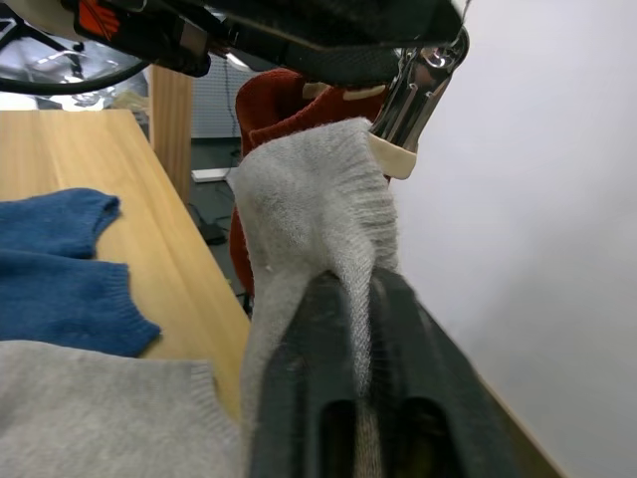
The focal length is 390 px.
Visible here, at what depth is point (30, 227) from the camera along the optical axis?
1.052ft

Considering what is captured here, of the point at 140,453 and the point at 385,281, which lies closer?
the point at 385,281

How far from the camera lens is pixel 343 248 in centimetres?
9.1

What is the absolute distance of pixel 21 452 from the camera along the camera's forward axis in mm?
207

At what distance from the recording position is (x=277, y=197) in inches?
4.38

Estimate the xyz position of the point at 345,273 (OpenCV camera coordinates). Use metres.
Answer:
(0.006, 0.008, 0.084)

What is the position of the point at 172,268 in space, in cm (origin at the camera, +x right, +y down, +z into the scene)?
(-12.9, 2.8, 33.9)

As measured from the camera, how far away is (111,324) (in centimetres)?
27.3

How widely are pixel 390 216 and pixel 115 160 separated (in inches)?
17.49

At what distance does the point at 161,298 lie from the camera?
310 mm

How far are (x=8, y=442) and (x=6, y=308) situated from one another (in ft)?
0.321

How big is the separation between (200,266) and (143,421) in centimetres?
14.3

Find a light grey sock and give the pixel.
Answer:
[315, 194]

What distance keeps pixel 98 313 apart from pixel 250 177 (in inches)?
8.99

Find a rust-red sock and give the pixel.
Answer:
[269,100]

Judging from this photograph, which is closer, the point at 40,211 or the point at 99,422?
the point at 99,422

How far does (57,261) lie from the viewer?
30.3cm

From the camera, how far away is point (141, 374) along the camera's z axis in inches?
9.87

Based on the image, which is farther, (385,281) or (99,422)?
(99,422)
